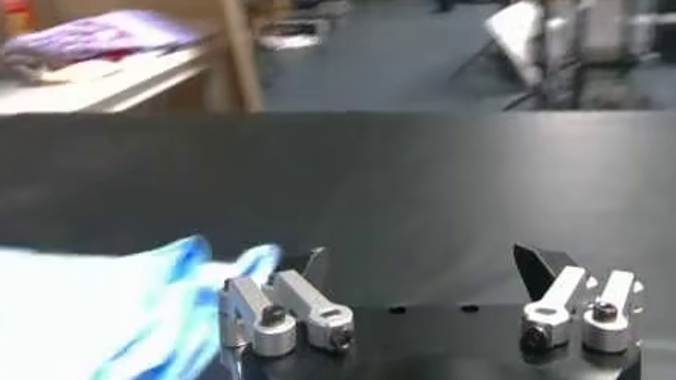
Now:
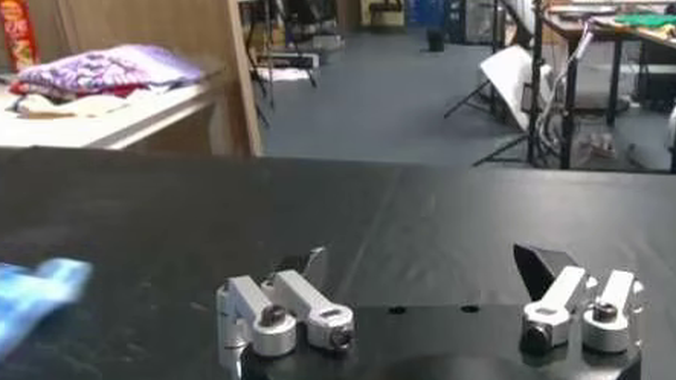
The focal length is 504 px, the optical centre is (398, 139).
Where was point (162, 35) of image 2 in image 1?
[157, 2]
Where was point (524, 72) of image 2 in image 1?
[533, 26]
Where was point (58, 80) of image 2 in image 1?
[47, 47]
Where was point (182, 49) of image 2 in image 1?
[175, 14]
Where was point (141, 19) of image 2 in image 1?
out of view
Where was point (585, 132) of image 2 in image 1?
[597, 85]
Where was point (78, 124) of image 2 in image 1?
[69, 90]
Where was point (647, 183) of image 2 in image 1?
[643, 120]
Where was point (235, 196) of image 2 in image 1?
[220, 149]
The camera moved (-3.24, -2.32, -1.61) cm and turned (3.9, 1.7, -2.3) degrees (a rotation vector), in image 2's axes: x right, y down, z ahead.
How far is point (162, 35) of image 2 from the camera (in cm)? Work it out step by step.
Match in image 1: (157, 2)
Lens distortion: small
Corrected for the turn = (157, 2) rotated by (-3.9, -1.7, 2.3) degrees = (148, 27)
Disparity in x = 148 - 162 = -14 px
Pixels from centre = 148 - 398 = -250 px
Depth = (focal length * move right - pixels from centre * move ahead) / disparity = (504 * (-3.24) - (-250) * (-1.61)) / (-14) = (-1632.96 - 402.5) / (-14) = -2035.46 / (-14) = 145.4 cm
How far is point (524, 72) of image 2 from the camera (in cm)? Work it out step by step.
Match in image 1: (533, 26)
Lens distortion: small
Corrected for the turn = (533, 26) rotated by (-3.9, -1.7, 2.3) degrees = (519, 67)
Disparity in x = 519 - 524 = -5 px, too small to triangulate
Depth by eye ~ 335.7 cm
